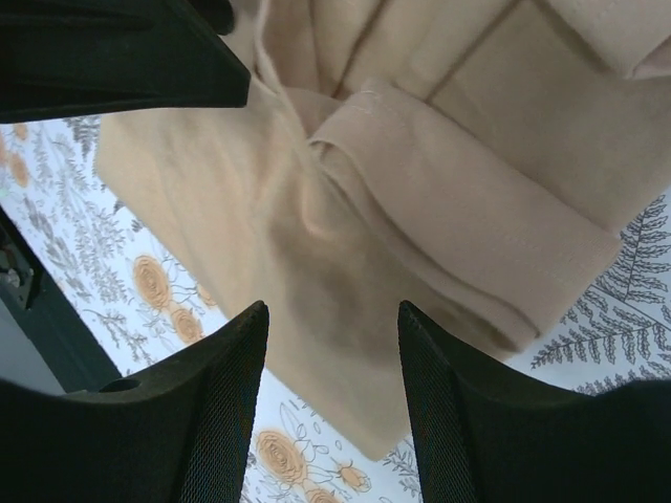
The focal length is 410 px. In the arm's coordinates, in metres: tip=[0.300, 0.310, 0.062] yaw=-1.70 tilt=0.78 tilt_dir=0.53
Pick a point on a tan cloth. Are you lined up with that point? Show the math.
Tan cloth: pixel (464, 182)
Where the gripper would land if it went straight down: (352, 295)
Gap right in the image ≈ 0.039 m
Gap up in the image ≈ 0.046 m
Image right, in the arm's axes = (cos(yaw), sin(yaw)) = (cos(-1.70), sin(-1.70)) = (-0.129, -0.992)
Image up, in the arm's axes = (-sin(yaw), cos(yaw)) = (0.992, -0.129)
Move = gap right * image right + gap up * image up = 0.039 * (-0.129, -0.992) + 0.046 * (0.992, -0.129) = (0.041, -0.045) m
Target = tip + move = (0.300, 0.310) + (0.041, -0.045) = (0.341, 0.265) m
Distance to move = sqrt(0.041^2 + (-0.045)^2) = 0.061 m
Lined up (within 0.02 m)? 0.061 >= 0.02, so no
